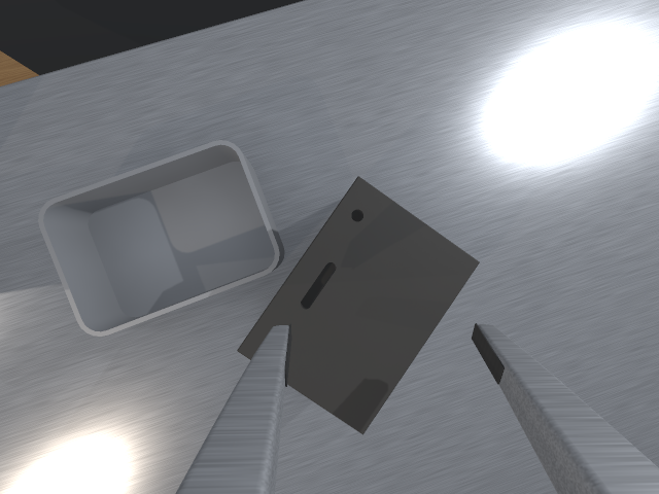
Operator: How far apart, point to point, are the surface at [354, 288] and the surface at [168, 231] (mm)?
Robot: 145
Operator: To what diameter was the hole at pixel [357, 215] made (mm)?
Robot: 6
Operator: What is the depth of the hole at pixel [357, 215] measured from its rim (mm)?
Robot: 6
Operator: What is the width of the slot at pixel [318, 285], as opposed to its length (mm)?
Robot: 5
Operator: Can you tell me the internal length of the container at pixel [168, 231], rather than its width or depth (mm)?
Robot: 115
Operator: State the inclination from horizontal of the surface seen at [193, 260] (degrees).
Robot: 0
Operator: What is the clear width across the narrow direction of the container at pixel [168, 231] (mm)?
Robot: 78
